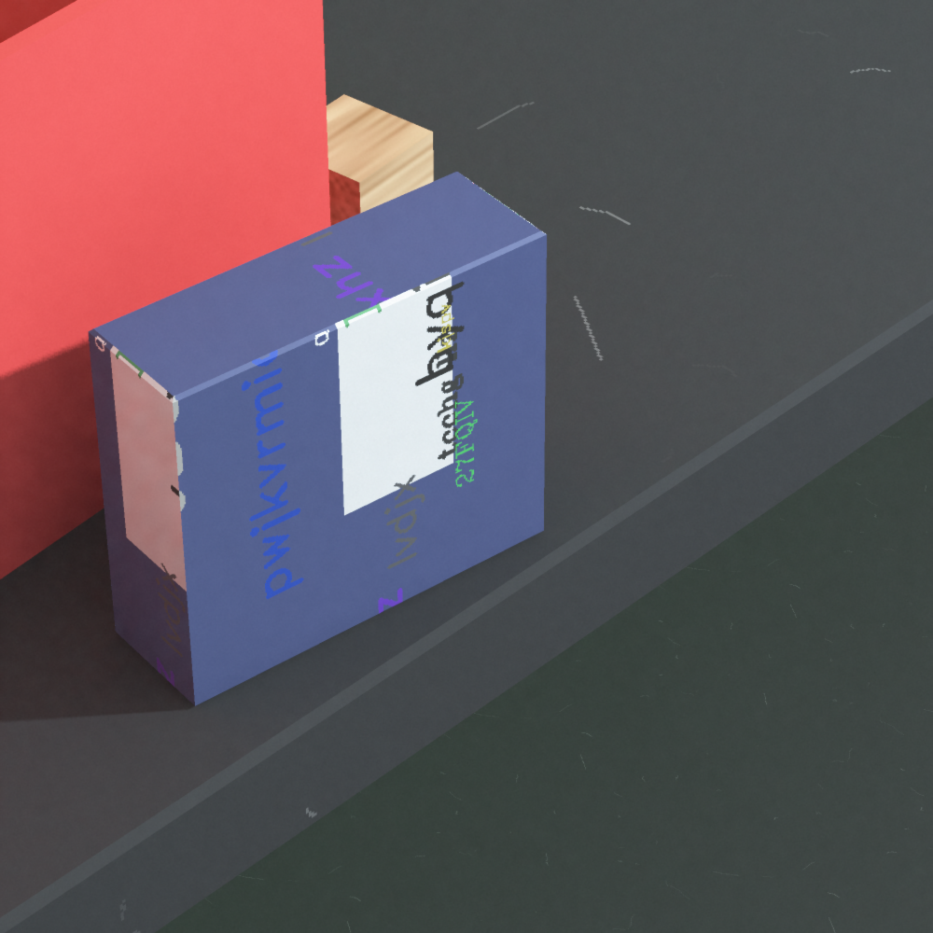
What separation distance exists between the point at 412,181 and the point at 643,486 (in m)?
0.108

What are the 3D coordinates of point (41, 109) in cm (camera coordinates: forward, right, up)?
(67.1, -8.3, 7.0)

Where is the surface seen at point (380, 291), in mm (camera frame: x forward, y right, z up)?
(668, -17, 34)

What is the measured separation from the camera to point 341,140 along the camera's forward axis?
2.638 feet

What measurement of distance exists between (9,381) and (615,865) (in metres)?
1.019

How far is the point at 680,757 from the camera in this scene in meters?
1.741

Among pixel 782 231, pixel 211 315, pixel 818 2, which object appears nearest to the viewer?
pixel 211 315

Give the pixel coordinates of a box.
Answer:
(322, 432)

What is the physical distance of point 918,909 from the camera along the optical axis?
65.18 inches

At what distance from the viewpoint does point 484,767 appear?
1.736m

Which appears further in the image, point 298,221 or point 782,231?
point 782,231

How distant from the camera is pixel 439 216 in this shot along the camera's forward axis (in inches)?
27.09

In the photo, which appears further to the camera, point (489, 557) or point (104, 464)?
point (489, 557)

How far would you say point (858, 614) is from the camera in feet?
5.995

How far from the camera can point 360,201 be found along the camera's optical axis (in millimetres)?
793

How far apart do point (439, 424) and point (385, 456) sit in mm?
14

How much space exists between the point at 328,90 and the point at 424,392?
0.206 meters

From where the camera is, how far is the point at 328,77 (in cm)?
87.7
